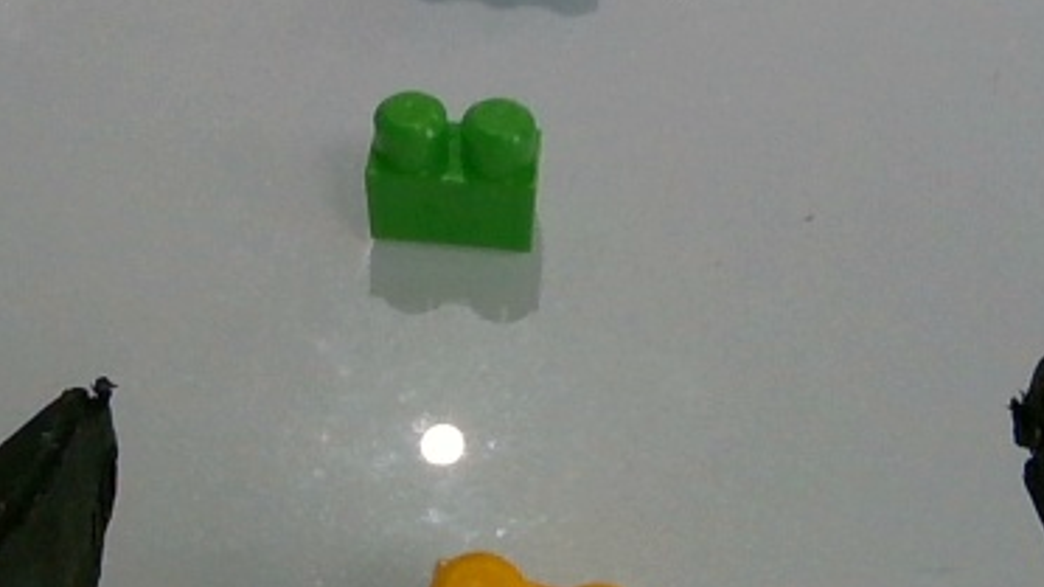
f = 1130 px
grip width for the green brick seen at 447,181 ... 6.4 centimetres
the green brick seen at 447,181 depth (from camera) ... 42.2 centimetres
